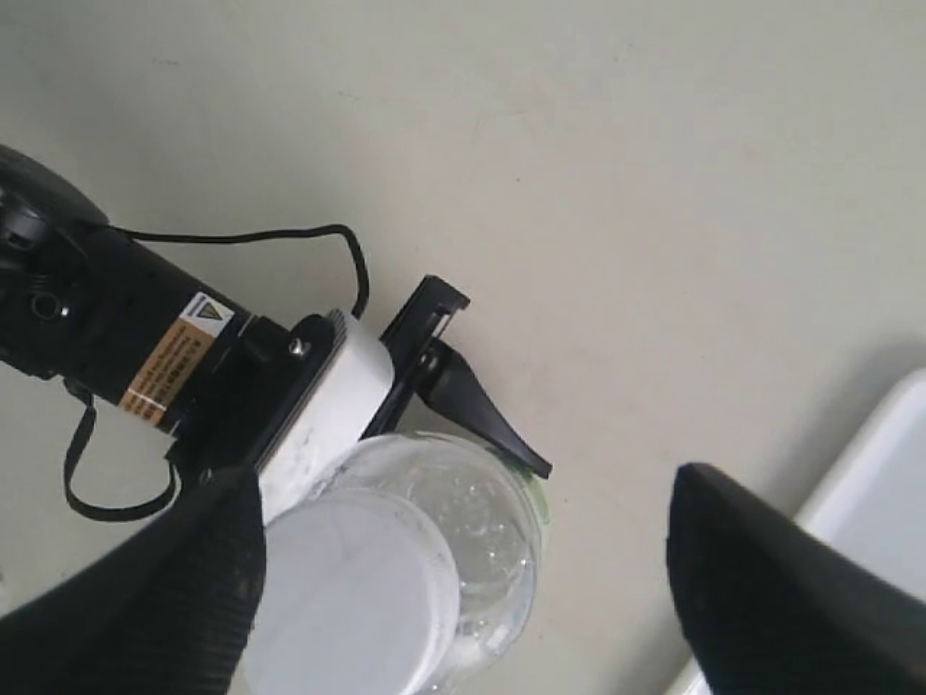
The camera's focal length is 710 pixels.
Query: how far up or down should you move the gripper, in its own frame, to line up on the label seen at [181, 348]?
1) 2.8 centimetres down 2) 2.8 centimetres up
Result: 1) 2.8 centimetres down
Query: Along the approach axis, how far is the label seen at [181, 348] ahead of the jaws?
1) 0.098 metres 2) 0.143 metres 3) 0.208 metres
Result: 2) 0.143 metres
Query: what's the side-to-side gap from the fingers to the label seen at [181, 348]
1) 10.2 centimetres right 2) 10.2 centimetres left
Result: 2) 10.2 centimetres left
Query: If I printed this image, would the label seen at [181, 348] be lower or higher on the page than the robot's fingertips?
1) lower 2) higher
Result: 2) higher
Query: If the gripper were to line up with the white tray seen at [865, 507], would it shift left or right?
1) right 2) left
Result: 1) right
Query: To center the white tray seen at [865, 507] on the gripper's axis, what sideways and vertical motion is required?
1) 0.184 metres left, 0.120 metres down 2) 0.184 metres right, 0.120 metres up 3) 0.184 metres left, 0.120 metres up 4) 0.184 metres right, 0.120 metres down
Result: 4) 0.184 metres right, 0.120 metres down
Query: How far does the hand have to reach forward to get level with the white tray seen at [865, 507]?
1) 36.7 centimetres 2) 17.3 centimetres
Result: 2) 17.3 centimetres
